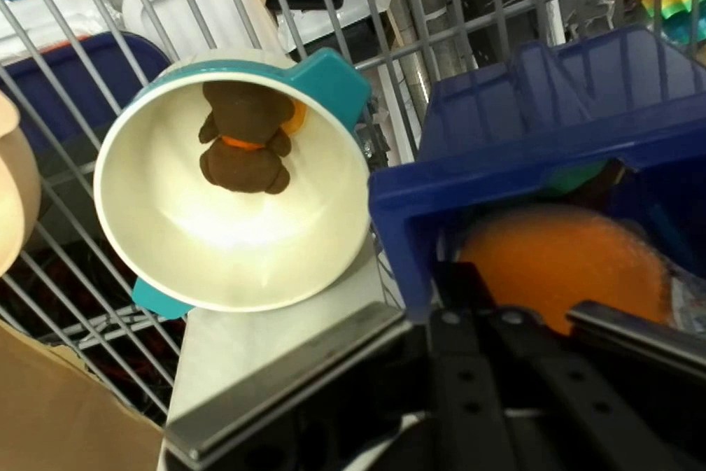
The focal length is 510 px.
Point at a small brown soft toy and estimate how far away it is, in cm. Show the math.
Position in the image: (253, 120)
Endpoints: (199, 132), (289, 141)
Size in the image = √((289 - 199)² + (141 - 132)²) = 90 px
Real size ≈ 4.4 cm
Depth = focal length × real size / size in the image = 510 × 4.4 / 90 = 24.9 cm
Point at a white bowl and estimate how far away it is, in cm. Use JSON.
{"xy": [238, 252], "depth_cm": 27.4}
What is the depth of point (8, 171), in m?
0.220
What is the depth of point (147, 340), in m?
0.361
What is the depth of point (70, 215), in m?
0.294
